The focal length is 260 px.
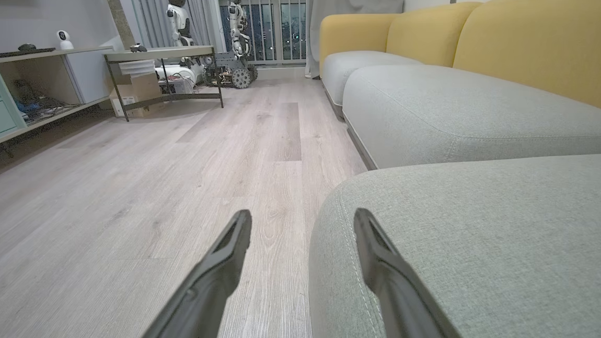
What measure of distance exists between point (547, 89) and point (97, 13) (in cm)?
313.8

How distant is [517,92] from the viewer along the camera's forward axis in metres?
0.727

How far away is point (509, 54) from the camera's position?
1.050 meters

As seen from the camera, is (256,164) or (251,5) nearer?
(256,164)

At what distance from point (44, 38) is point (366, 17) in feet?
8.256

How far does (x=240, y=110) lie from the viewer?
2078 mm

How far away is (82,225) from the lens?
0.860 m

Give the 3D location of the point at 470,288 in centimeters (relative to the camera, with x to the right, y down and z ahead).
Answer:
(12.7, 8.9, 19.0)

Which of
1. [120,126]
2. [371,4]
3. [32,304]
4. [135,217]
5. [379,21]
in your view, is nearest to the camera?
[32,304]

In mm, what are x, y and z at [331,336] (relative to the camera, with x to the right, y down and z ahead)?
(26, 142, 216)

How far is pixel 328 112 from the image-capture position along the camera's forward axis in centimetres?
191.9

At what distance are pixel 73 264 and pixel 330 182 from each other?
855 millimetres

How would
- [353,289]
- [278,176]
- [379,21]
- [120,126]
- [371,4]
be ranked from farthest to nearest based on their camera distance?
[371,4], [379,21], [120,126], [278,176], [353,289]

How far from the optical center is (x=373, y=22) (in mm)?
2380

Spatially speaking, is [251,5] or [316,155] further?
[251,5]

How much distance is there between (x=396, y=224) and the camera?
10.63 inches

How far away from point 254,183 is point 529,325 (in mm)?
953

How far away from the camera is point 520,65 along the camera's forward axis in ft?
3.272

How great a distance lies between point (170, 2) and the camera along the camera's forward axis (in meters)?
2.702

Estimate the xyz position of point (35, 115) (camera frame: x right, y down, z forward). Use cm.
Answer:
(-154.5, -31.6, 147.5)

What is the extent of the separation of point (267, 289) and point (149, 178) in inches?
32.14

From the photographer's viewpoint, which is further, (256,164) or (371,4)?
(371,4)

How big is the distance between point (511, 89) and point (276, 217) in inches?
32.64
